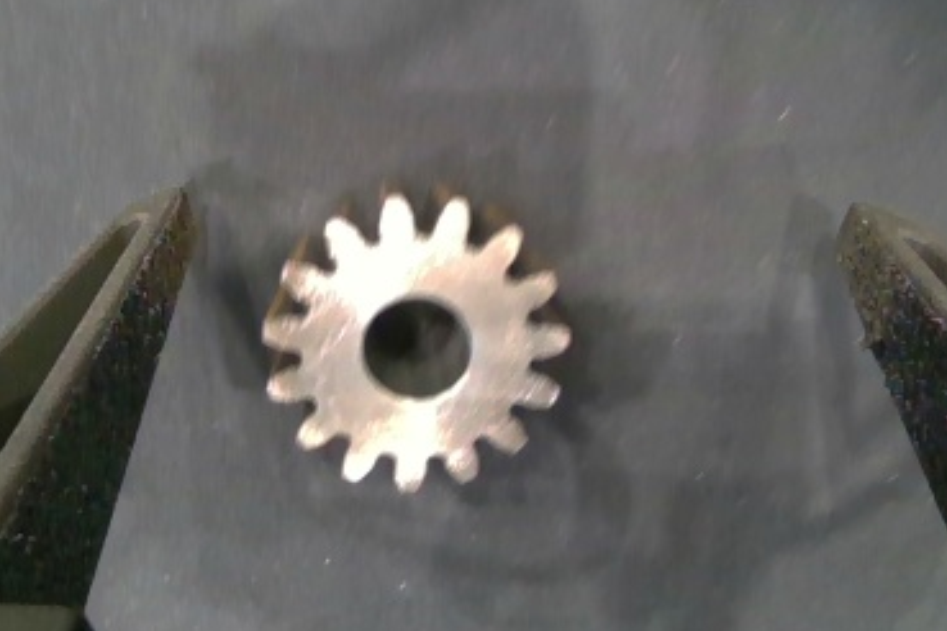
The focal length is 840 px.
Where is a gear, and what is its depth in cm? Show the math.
Pixel: (414, 270)
Edge pixels: (311, 447), (520, 239)
Size in pixels = sqrt((520 - 311)**2 + (447 - 239)**2) = 295 px
True size ~ 4.2 cm
Depth = focal length * true size / size in pixels = 840 * 4.2 / 295 = 12.0 cm
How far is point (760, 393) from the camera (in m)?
0.151
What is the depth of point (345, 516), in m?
0.148
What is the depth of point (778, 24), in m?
0.138
